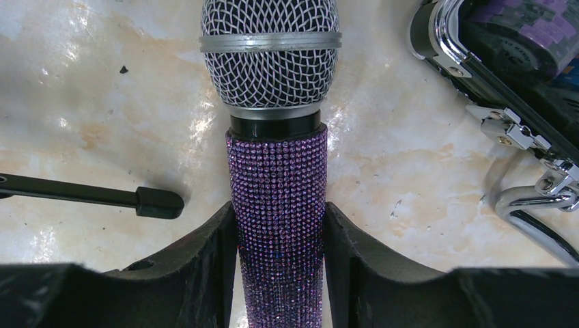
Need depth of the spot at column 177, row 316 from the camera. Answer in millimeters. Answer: Close to 61 mm.
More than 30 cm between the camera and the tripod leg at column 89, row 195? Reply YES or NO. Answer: NO
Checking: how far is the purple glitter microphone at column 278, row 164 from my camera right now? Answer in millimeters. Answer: Roughly 103 mm from the viewpoint.
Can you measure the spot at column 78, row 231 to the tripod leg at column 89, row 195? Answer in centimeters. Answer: Roughly 4.6 cm in a straight line.
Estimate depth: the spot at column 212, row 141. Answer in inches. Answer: The depth is 5.7 in.
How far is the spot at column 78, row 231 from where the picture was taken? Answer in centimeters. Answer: Roughly 15.3 cm from the viewpoint.
